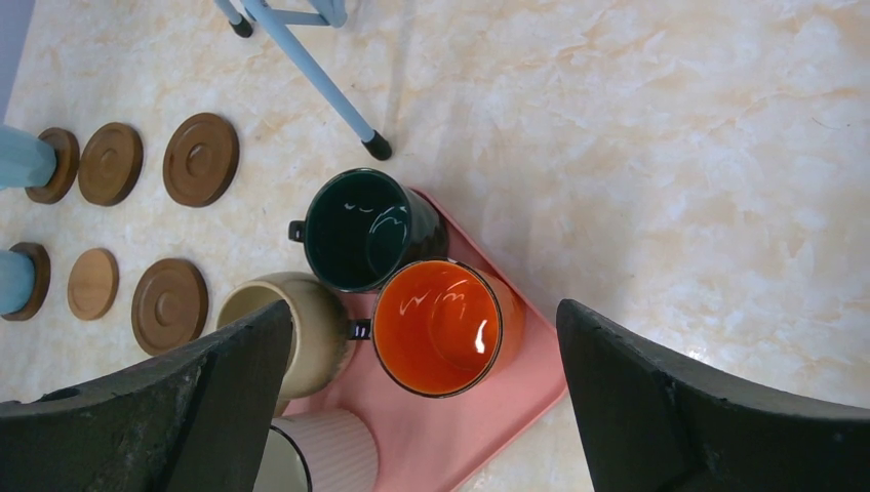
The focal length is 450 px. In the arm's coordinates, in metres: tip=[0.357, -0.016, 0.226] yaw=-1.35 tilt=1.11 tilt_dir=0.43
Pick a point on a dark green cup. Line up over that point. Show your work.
Dark green cup: pixel (369, 230)
Spot straight below the gripper: (506, 323)
Gap right in the image ≈ -0.135 m
Gap up in the image ≈ 0.085 m
Image right, in the arm's axes = (cos(yaw), sin(yaw)) = (cos(-1.35), sin(-1.35)) = (0.219, -0.976)
Image up, in the arm's axes = (-sin(yaw), cos(yaw)) = (0.976, 0.219)
Move = gap right × image right + gap up × image up = -0.135 × (0.219, -0.976) + 0.085 × (0.976, 0.219) = (0.053, 0.150) m
New position = tip + move = (0.357, -0.016) + (0.053, 0.150) = (0.410, 0.134) m
Length of the move = √(0.053² + 0.150²) = 0.159 m
Lined up before the move (within 0.02 m)? 0.159 ≥ 0.02, so no
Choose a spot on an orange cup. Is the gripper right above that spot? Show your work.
Orange cup: pixel (445, 327)
Spot straight below the gripper: (506, 323)
Gap right in the image ≈ -0.066 m
Gap up in the image ≈ -0.001 m
Image right, in the arm's axes = (cos(yaw), sin(yaw)) = (cos(-1.35), sin(-1.35)) = (0.219, -0.976)
Image up, in the arm's axes = (-sin(yaw), cos(yaw)) = (0.976, 0.219)
Move = gap right × image right + gap up × image up = -0.066 × (0.219, -0.976) + (-0.001) × (0.976, 0.219) = (-0.015, 0.064) m
New position = tip + move = (0.357, -0.016) + (-0.015, 0.064) = (0.342, 0.048) m
Length of the move = √((-0.015)² + 0.064²) = 0.066 m
Lined up (within 0.02 m)? 0.066 ≥ 0.02, so no
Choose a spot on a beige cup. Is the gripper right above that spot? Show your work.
Beige cup: pixel (321, 347)
Spot straight below the gripper: (506, 323)
Gap right in the image ≈ -0.139 m
Gap up in the image ≈ -0.017 m
Image right, in the arm's axes = (cos(yaw), sin(yaw)) = (cos(-1.35), sin(-1.35)) = (0.219, -0.976)
Image up, in the arm's axes = (-sin(yaw), cos(yaw)) = (0.976, 0.219)
Move = gap right × image right + gap up × image up = -0.139 × (0.219, -0.976) + (-0.017) × (0.976, 0.219) = (-0.047, 0.132) m
New position = tip + move = (0.357, -0.016) + (-0.047, 0.132) = (0.310, 0.116) m
Length of the move = √((-0.047)² + 0.132²) = 0.140 m
Lined up (within 0.02 m)? 0.140 ≥ 0.02, so no
